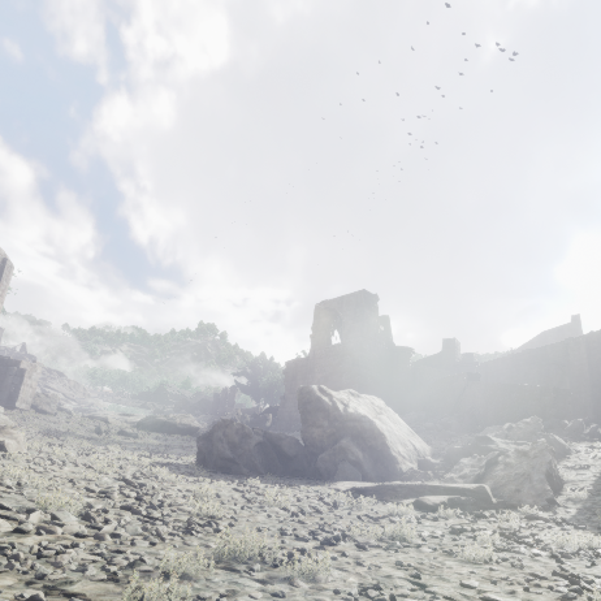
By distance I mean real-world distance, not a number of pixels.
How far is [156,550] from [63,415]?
32.8 m

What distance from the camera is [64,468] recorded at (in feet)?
26.2

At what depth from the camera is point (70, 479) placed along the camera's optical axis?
6780mm

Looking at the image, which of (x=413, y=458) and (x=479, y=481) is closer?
(x=479, y=481)

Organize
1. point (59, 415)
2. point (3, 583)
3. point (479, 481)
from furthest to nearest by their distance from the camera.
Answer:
point (59, 415)
point (479, 481)
point (3, 583)

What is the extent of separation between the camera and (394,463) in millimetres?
13930

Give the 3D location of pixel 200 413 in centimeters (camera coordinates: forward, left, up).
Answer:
(7254, 1680, -1992)

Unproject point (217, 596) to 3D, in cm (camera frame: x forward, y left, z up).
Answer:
(224, 45, -165)

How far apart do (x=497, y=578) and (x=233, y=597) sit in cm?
221

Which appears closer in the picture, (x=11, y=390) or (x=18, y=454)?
(x=18, y=454)

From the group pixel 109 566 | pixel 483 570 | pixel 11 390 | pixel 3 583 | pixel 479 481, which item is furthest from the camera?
pixel 11 390

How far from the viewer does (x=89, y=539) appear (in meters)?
3.28

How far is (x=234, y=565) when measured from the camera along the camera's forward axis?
294cm

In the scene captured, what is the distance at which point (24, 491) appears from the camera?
5.18 metres

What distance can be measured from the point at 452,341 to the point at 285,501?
3428 centimetres

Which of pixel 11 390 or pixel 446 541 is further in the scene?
pixel 11 390

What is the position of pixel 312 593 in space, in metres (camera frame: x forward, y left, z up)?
(2.42, -0.08, -1.81)

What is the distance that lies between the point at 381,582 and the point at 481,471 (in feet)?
29.4

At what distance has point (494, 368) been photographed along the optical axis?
3388cm

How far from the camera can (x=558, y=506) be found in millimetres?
7953

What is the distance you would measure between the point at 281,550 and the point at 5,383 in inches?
1135

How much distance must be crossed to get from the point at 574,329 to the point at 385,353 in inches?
1726

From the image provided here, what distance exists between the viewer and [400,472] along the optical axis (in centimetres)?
1382
